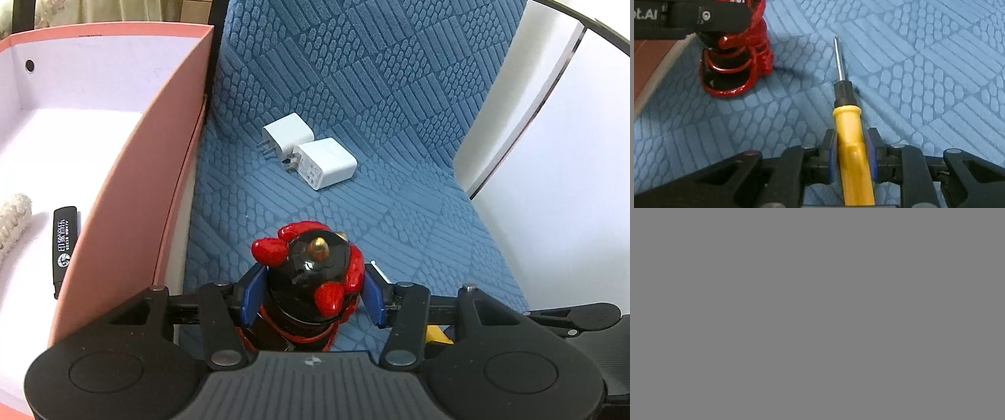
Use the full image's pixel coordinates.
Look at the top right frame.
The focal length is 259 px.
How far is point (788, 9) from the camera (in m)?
0.254
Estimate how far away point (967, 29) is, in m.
0.244
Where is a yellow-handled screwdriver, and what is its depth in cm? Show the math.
Position in the image: (849, 123)
Endpoints: (834, 124), (861, 120)
Size in the image = sqrt((861 - 834)^2 + (124 - 120)^2) = 27 px
Actual size: about 1.5 cm
Depth = focal length * actual size / size in the image = 259 * 1.5 / 27 = 14.4 cm
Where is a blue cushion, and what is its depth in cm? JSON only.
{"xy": [932, 53], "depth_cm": 22.4}
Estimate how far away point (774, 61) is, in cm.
21.5
